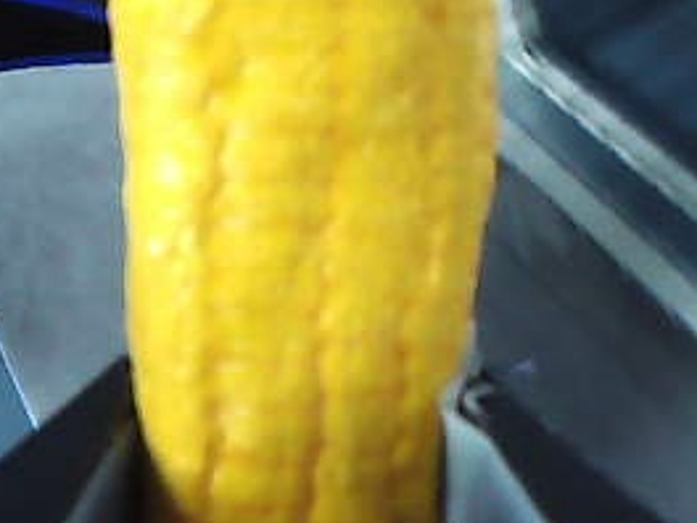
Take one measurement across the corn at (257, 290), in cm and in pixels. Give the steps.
Real span ≈ 3.2 cm
Opposite edges: (127, 289), (470, 293)
Apparent span = √((470 - 127)² + (293 - 289)²) = 343 px
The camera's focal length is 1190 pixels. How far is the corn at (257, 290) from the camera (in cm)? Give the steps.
Distance = focal length × real span / apparent span = 1190 × 3.2 / 343 = 11.1 cm
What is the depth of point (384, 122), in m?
0.10
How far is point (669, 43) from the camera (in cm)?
56.1
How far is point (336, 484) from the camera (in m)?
0.11
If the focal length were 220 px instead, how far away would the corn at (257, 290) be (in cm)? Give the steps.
Distance = focal length × real span / apparent span = 220 × 3.2 / 343 = 2.1 cm
